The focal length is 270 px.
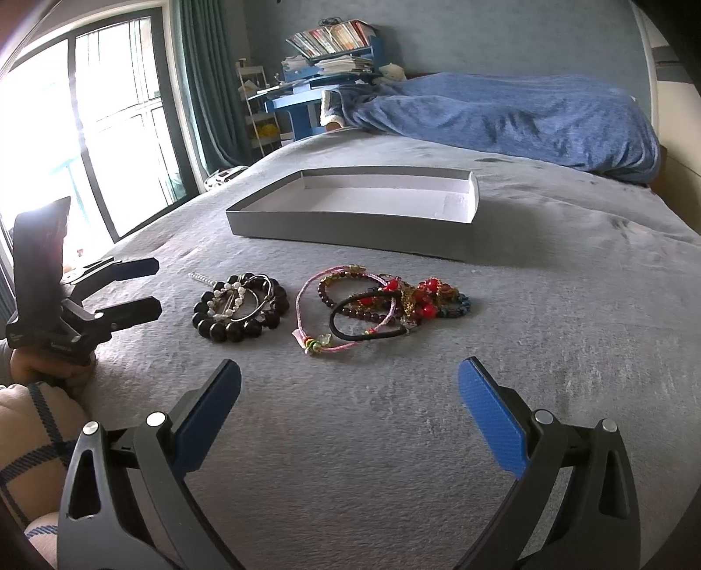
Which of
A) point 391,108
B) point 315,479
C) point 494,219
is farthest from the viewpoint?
point 391,108

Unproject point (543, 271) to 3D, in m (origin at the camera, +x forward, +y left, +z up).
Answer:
(0.198, -0.179, 0.015)

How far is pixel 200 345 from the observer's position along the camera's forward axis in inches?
7.12

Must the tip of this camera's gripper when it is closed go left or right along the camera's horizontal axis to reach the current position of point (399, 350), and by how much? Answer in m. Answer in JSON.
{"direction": "right", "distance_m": 0.031}

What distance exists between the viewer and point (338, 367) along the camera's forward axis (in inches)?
6.08

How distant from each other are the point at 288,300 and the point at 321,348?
6.0 centimetres

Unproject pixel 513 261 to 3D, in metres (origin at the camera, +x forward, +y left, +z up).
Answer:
(0.216, -0.155, 0.024)

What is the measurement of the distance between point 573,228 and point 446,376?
300 mm

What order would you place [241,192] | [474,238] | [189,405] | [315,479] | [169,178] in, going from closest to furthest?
[189,405] < [315,479] < [474,238] < [241,192] < [169,178]

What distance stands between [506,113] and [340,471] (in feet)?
3.49

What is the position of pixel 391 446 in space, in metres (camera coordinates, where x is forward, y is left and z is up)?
(0.111, -0.021, -0.075)

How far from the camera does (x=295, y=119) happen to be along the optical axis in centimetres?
176.0

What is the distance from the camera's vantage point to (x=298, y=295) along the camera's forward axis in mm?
200

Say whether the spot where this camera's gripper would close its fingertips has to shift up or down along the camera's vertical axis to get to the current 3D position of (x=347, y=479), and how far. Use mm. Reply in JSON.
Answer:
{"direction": "down", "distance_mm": 50}

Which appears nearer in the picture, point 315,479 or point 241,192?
point 315,479

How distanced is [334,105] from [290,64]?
42.53 inches

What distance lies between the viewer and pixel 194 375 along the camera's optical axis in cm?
15.8

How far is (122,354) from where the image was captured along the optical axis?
17.8 centimetres

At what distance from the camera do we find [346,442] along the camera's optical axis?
0.380 ft

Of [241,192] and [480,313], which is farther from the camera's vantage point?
[241,192]

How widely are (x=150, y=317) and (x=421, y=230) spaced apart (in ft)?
0.74

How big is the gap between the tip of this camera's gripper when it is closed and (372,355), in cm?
3.3

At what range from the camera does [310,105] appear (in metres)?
1.82

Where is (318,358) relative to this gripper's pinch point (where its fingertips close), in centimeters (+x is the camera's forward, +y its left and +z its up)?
(3.2, 1.9, -0.7)

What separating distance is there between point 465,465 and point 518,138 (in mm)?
972

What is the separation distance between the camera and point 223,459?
11.0 cm

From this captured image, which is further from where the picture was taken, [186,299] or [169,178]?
[169,178]
